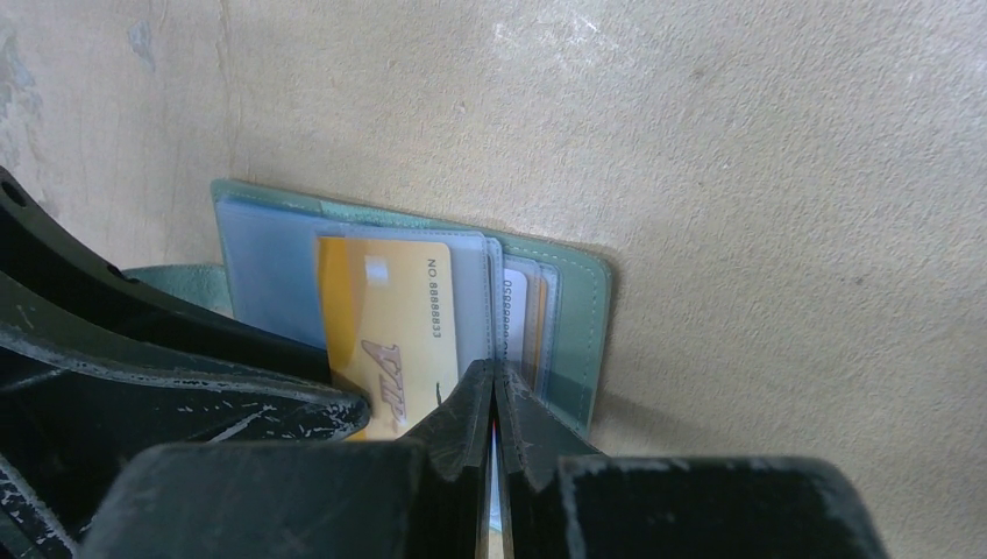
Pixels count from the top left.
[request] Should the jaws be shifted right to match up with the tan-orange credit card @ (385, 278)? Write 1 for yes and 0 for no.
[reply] 0
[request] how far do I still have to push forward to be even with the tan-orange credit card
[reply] 0.029 m
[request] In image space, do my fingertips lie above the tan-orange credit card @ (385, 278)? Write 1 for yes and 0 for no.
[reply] 0
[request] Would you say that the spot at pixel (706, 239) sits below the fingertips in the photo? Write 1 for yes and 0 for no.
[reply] 0
